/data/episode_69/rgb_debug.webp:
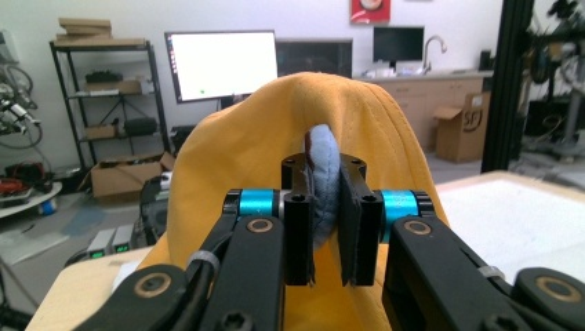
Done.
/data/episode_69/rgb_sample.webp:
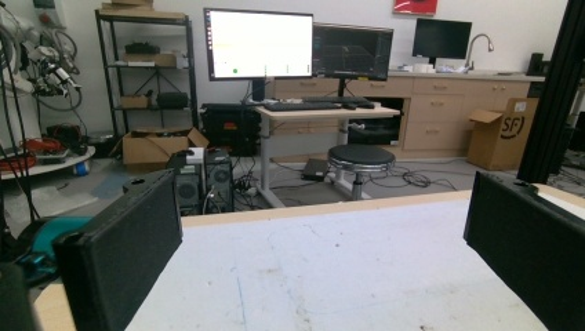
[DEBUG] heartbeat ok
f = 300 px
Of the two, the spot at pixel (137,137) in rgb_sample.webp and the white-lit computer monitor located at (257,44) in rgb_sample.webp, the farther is the spot at pixel (137,137) in rgb_sample.webp.
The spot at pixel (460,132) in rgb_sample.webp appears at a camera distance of 3.08 metres.
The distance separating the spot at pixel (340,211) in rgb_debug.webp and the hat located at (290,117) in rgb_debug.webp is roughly 0.07 metres.
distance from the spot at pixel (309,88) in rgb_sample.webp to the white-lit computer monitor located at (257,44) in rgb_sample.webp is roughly 0.94 metres
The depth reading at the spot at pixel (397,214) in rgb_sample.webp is 0.53 metres.
